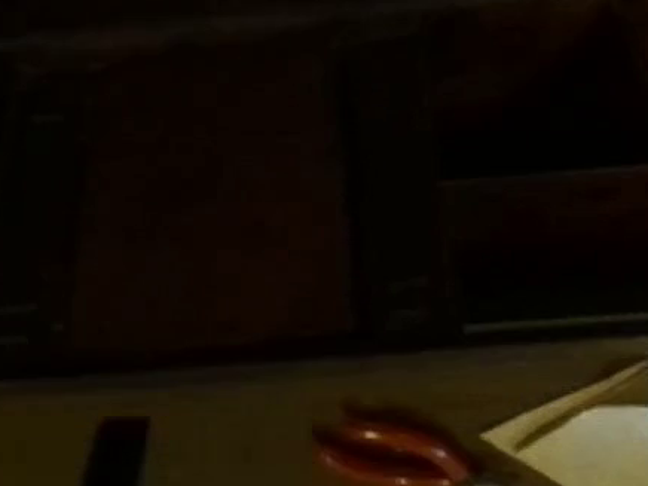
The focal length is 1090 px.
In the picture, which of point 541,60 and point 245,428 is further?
point 541,60

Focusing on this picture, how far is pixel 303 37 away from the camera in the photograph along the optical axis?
65.8 centimetres

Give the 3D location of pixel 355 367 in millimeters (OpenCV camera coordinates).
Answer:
(14, 58, 499)

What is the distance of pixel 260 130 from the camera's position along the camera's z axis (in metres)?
0.62

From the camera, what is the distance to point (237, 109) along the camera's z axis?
2.076 feet

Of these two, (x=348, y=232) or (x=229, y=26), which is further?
(x=229, y=26)

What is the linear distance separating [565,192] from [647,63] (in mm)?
146

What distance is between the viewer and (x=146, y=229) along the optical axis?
58.0cm

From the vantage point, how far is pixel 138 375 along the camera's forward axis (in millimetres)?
501

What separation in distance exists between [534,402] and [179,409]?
170 millimetres

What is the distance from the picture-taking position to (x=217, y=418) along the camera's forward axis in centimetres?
52.8

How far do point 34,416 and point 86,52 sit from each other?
0.819ft

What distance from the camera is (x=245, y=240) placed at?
557 mm

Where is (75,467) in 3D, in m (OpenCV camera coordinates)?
(-0.131, 0.118, 0.557)

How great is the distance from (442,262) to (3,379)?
0.22 metres

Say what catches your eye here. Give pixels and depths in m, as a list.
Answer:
- folded paper (644, 457): 0.574 m

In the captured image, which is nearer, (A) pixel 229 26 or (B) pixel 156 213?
(B) pixel 156 213

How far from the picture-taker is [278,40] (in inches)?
25.94
